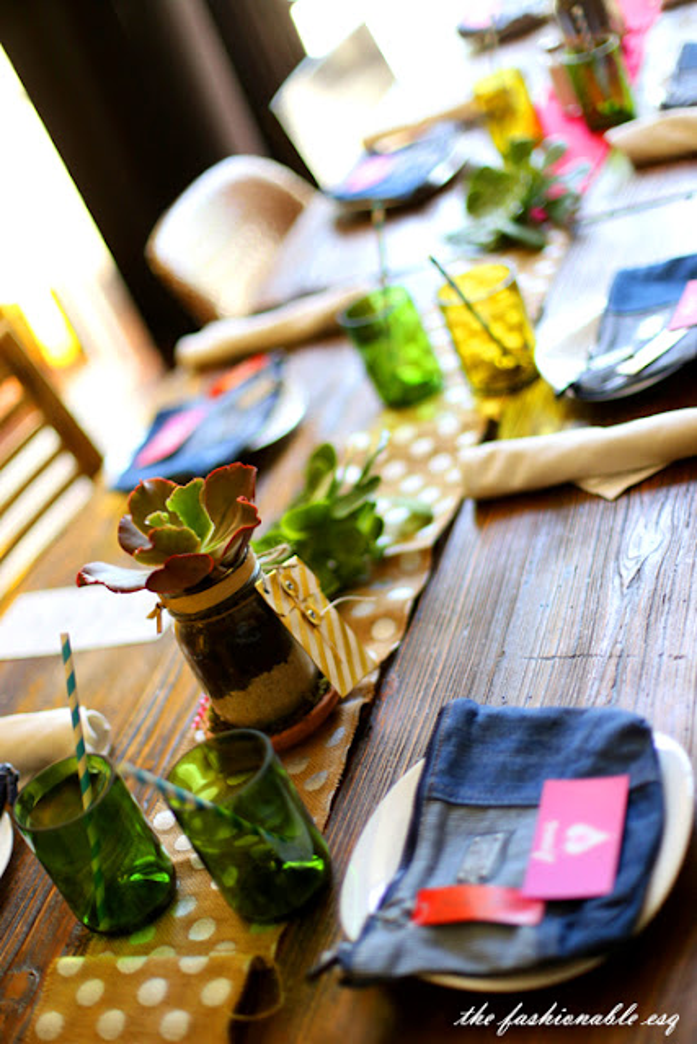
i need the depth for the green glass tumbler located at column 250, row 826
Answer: 1.08m
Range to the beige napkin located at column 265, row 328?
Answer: 2.00m
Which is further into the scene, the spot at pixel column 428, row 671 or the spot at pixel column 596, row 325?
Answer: The spot at pixel column 596, row 325
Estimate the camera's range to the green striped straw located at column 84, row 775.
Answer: 1.13m
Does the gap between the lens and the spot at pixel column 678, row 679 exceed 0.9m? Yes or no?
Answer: Yes
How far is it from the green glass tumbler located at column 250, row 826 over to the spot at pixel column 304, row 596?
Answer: 0.23m
